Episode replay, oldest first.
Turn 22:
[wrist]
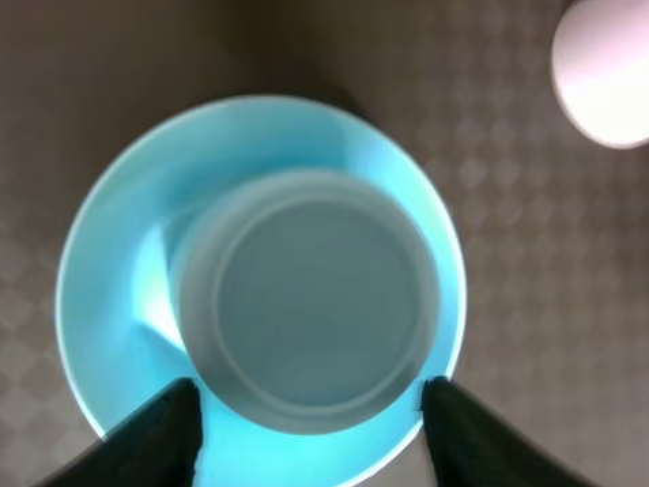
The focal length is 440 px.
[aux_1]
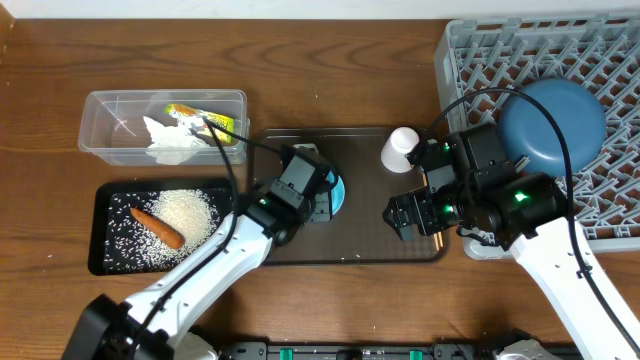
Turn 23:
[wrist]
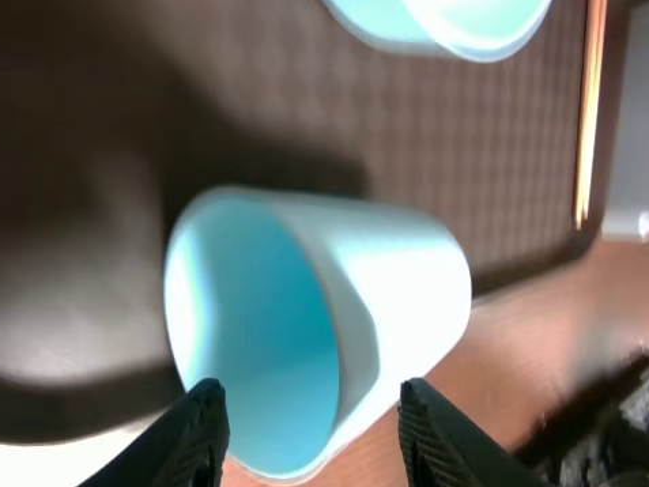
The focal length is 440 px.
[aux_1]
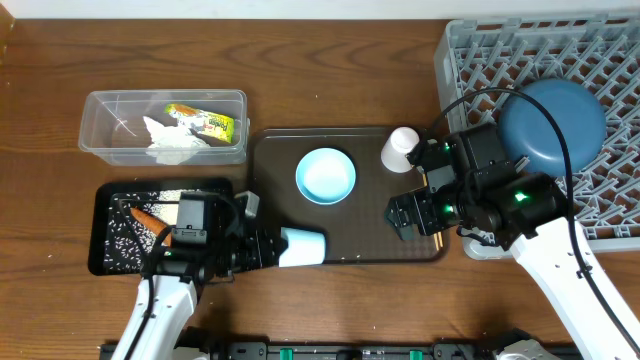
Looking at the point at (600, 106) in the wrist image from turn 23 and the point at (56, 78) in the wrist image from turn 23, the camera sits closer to the point at (56, 78) in the wrist image from turn 23.
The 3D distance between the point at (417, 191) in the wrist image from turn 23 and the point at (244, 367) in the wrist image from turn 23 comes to 12.3cm.
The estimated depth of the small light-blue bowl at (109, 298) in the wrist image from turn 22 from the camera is 13.0cm.
